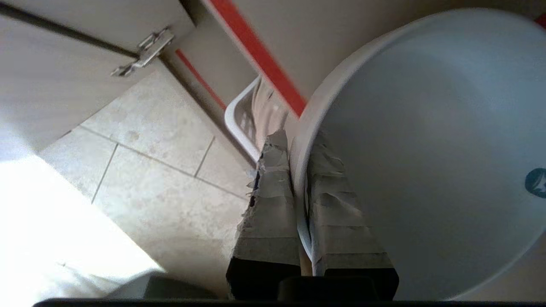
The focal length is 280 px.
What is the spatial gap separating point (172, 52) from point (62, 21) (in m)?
0.29

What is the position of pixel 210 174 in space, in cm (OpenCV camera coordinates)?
(-14.6, 4.1, 65.5)

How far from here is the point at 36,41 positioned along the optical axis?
23.2 centimetres

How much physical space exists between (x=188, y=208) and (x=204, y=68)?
0.33m

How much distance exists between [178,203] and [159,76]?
29.4cm

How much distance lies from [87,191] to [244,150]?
38.9 centimetres

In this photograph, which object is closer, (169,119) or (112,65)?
(112,65)

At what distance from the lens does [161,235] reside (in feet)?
2.21

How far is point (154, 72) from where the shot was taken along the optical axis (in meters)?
0.59

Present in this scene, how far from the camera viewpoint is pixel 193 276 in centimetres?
70.8

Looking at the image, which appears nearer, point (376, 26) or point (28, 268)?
point (376, 26)

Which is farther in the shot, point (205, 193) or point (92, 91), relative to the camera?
point (205, 193)

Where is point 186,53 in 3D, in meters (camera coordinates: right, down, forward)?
(-0.164, -0.197, 0.522)

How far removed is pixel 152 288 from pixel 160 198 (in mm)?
199

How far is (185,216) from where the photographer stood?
0.67m

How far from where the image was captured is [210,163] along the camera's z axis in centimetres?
64.9

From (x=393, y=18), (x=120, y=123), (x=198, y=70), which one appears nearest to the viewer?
(x=393, y=18)

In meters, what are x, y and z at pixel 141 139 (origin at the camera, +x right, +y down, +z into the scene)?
(-0.293, -0.040, 0.616)

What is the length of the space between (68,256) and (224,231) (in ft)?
1.22

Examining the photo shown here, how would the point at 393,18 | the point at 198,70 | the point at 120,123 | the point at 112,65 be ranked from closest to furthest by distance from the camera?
the point at 393,18, the point at 112,65, the point at 198,70, the point at 120,123

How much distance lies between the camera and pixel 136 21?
33.0 centimetres

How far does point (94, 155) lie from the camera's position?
0.61 meters

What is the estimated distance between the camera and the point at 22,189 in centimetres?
60.9
